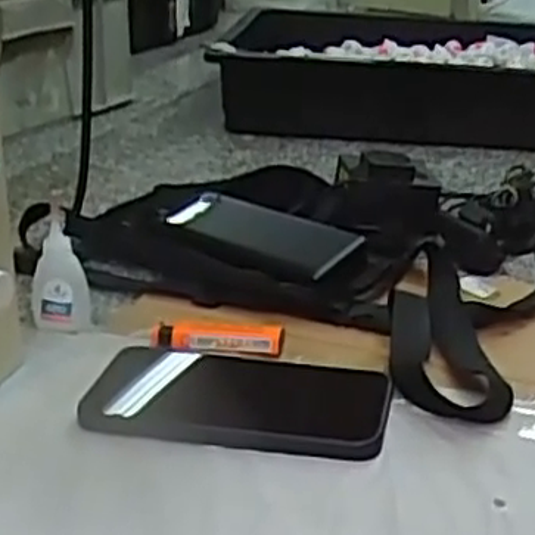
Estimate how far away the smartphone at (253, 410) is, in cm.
53.4
